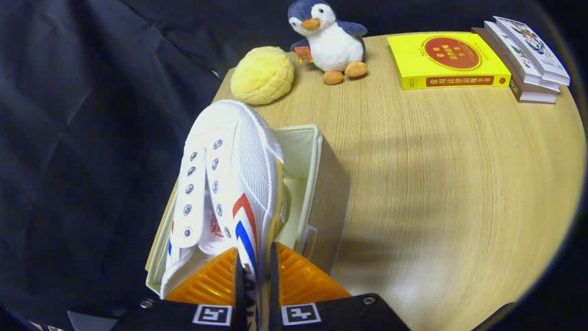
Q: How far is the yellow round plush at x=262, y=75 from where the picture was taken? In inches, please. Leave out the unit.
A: 18.1
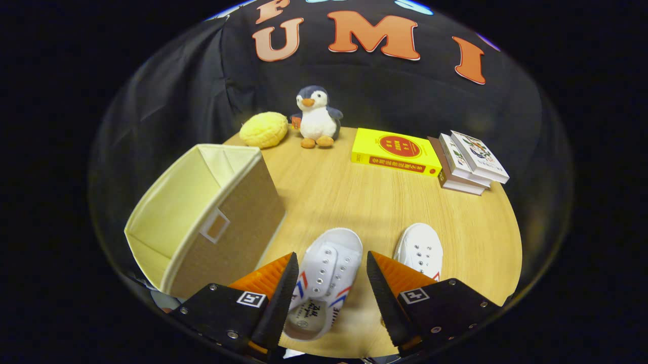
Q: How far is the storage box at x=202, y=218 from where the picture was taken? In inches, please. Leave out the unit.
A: 5.0
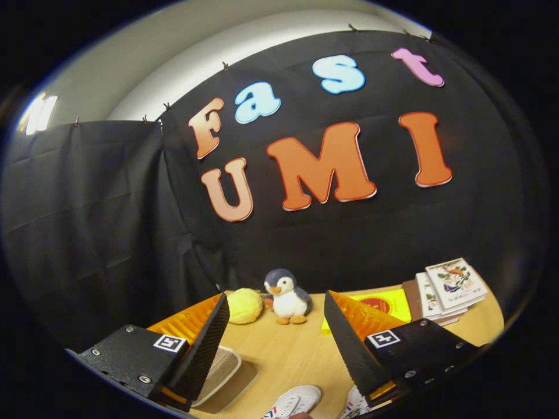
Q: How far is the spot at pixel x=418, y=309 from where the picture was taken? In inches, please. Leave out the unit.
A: 13.6
